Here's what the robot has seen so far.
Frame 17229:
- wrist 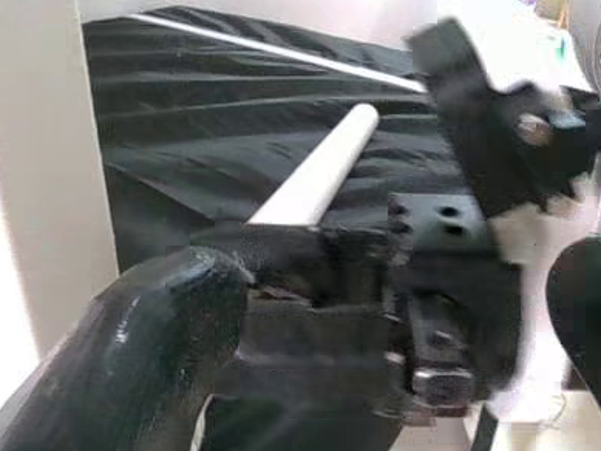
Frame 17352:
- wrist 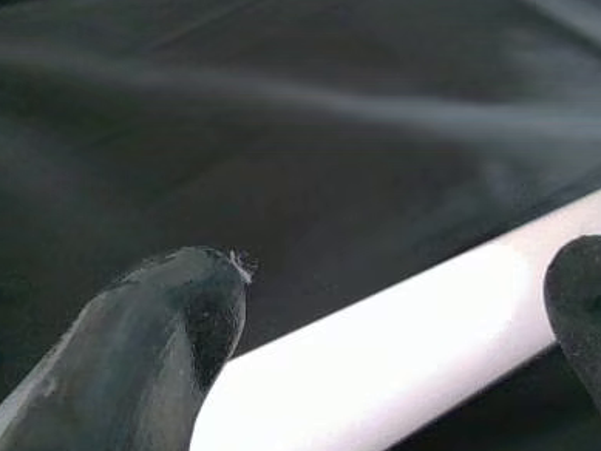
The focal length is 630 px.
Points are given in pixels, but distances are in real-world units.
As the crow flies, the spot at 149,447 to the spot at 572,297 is sixty-three millimetres.
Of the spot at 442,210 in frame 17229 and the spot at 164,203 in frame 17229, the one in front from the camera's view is the spot at 442,210 in frame 17229.
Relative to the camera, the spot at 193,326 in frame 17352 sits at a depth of seventy-eight millimetres.
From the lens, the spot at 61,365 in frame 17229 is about sixty-five millimetres away.
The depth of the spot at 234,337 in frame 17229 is ninety-seven millimetres.
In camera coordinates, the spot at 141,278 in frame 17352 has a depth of seventy-eight millimetres.
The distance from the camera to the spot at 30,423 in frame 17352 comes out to fifty-nine millimetres.
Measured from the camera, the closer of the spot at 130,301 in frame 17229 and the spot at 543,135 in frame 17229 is the spot at 130,301 in frame 17229.
